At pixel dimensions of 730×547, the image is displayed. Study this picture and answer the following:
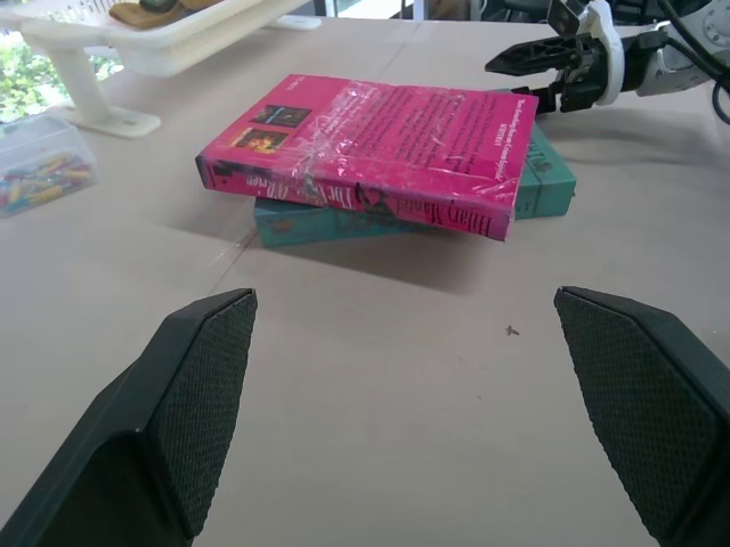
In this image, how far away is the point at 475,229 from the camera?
27.3 cm

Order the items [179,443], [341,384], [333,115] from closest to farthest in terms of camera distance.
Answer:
1. [179,443]
2. [341,384]
3. [333,115]

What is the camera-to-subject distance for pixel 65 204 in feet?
1.308

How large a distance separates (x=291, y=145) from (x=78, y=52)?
281mm

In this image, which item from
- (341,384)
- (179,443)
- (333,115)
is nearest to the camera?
(179,443)

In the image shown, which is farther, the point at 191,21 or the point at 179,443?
the point at 191,21

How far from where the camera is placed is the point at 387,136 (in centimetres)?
32.6

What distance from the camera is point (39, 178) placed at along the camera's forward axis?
394 millimetres

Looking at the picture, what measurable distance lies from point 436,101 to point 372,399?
0.794ft

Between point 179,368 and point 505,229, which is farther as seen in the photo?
point 505,229

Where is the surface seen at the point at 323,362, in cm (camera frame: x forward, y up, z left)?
(26.0, -5.1, 2.4)

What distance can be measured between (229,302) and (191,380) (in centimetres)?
2.4

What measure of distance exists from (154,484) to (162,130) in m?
0.494

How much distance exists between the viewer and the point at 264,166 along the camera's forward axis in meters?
0.304

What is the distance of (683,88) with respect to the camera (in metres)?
0.384

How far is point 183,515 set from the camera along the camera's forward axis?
0.213 feet

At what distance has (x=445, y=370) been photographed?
252mm

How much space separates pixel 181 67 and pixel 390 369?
1.287 feet

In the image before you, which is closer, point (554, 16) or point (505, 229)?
point (505, 229)

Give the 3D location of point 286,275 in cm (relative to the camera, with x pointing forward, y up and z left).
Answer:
(31.5, 0.0, 5.5)

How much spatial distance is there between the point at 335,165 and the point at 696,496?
269 millimetres

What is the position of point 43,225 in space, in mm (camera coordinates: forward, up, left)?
(381, 44, 277)

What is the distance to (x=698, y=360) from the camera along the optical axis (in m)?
0.066
